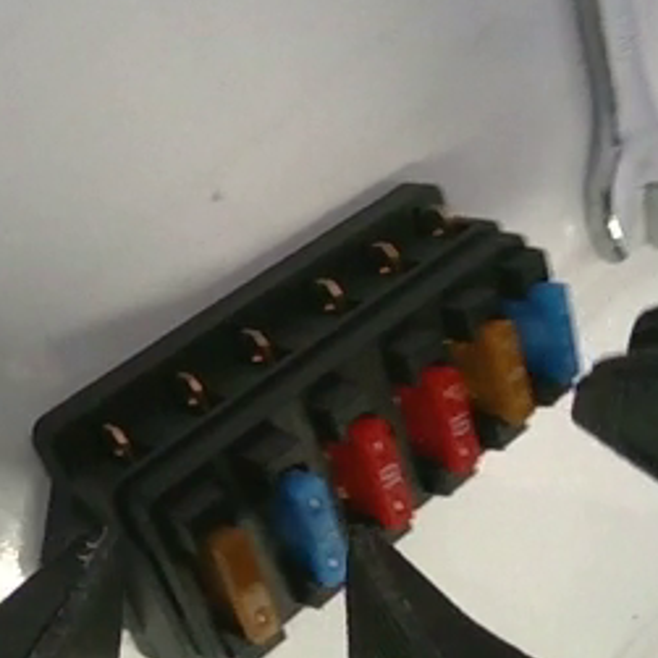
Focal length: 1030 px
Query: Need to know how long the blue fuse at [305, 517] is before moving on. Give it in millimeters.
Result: 20 mm
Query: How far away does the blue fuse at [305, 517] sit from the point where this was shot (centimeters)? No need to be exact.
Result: 16 cm
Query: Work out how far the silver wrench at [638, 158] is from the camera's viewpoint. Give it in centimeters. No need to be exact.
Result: 24 cm
